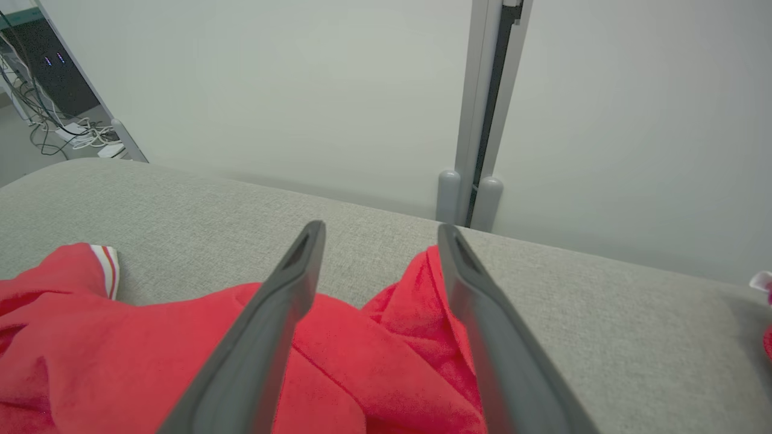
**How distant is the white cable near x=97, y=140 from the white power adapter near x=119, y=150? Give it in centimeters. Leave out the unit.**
30.6

